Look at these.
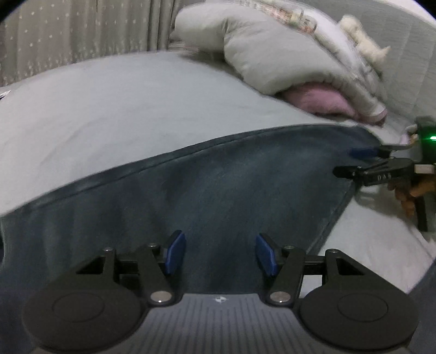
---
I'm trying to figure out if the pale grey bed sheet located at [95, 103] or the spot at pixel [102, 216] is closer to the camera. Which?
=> the spot at pixel [102, 216]
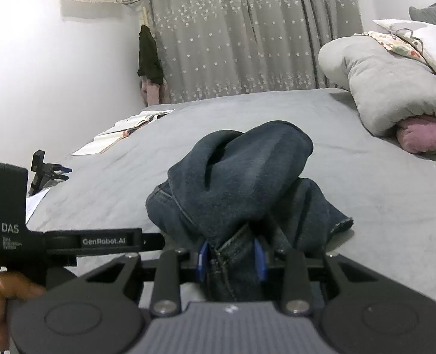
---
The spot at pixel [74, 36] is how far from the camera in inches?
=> about 57.8 in
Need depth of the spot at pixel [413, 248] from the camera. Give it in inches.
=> about 7.2 in
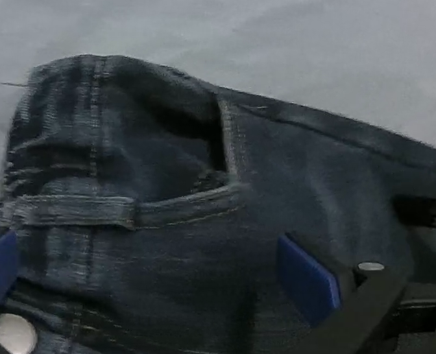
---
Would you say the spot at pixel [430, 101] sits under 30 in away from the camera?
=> yes
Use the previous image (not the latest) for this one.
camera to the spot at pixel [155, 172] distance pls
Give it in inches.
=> about 21.4 in
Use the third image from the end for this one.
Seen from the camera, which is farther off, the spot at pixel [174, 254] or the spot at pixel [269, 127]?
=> the spot at pixel [269, 127]
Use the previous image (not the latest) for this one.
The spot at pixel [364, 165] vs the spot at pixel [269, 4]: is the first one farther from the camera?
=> no
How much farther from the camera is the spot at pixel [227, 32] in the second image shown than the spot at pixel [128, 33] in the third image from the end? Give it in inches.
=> 24.4 in
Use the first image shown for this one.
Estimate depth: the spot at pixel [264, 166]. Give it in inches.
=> about 9.5 in
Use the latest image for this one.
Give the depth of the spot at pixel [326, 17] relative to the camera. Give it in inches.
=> about 14.9 in
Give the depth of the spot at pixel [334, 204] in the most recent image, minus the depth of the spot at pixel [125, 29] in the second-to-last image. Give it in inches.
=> -71.9 in
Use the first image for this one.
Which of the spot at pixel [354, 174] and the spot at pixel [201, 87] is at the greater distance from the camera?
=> the spot at pixel [201, 87]
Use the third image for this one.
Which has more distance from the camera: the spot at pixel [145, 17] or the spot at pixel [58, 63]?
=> the spot at pixel [145, 17]
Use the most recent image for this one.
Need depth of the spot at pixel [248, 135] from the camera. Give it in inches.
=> about 9.0 in
